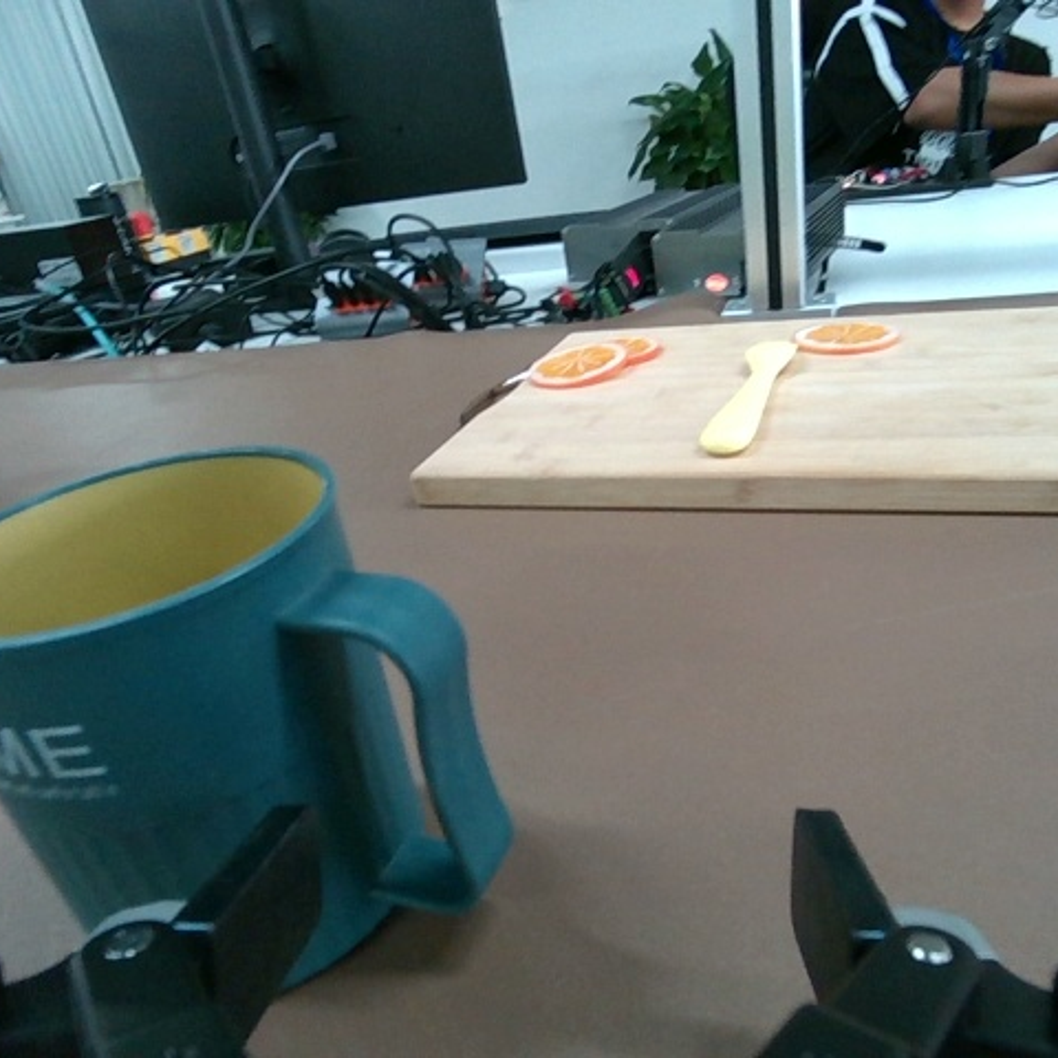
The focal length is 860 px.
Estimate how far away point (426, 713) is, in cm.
15.5
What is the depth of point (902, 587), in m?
0.287
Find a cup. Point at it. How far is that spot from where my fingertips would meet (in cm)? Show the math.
Where the fingertips would meet: pixel (554, 861), depth ≈ 16.4 cm
Cup: pixel (148, 649), depth ≈ 13.8 cm
Forward = object depth - fingertip depth = 13.8 - 16.4 = -2.6 cm
Right of the fingertips ≈ -6.4 cm
Down from the fingertips ≈ -4.4 cm
Distance = sqrt(forward^2 + right^2 + down^2) = sqrt((-2.6)^2 + (-6.4)^2 + (-4.4)^2) = 8.2 cm
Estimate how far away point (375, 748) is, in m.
0.179
